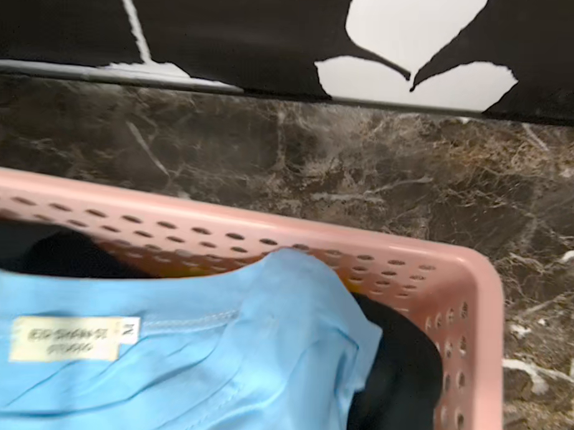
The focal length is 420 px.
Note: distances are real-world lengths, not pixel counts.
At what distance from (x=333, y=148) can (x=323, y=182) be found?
0.02 m

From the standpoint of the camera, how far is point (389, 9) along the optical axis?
23.4cm

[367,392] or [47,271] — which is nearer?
[367,392]

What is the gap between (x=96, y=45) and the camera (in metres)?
0.28

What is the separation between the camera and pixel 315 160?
277 mm

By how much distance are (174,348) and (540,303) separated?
0.710 ft

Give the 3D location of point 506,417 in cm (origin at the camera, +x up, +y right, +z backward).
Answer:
(-11.1, 12.9, -21.9)

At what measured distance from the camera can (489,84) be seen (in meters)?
0.28

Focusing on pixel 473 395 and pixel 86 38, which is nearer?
pixel 473 395

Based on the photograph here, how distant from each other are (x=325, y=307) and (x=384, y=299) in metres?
0.06

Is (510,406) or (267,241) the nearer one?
(267,241)

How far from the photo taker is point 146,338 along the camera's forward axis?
177 mm

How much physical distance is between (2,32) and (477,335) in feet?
0.99

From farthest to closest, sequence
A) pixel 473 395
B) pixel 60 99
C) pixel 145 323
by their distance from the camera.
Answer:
pixel 60 99 > pixel 145 323 > pixel 473 395

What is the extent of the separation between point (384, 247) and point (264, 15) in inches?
5.75

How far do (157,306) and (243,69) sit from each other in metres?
0.16

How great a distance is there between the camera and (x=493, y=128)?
28.6cm

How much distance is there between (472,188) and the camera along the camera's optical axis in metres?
0.27

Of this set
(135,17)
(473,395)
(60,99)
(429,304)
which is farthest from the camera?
(60,99)

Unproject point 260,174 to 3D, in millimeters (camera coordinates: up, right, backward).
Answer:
(22, -15, -274)

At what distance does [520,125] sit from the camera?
0.29 metres

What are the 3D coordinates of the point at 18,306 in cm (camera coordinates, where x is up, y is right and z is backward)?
(-3.5, -10.4, -18.1)

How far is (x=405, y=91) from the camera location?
0.943ft
